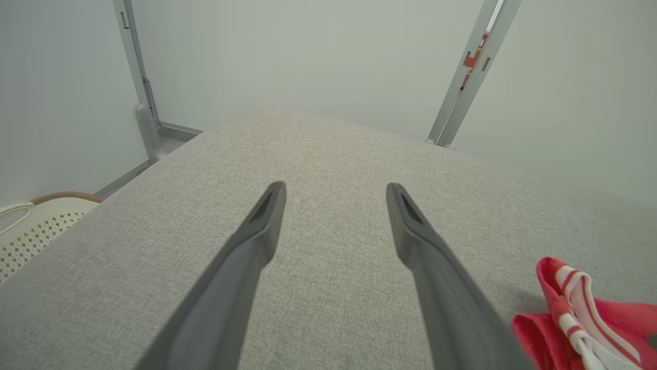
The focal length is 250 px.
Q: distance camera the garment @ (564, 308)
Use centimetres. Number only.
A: 17.4
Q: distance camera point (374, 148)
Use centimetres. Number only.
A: 41.0
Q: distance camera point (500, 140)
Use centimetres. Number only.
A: 75.2
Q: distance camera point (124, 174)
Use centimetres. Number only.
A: 67.1
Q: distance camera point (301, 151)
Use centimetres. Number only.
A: 37.0
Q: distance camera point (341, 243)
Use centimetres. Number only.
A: 24.9
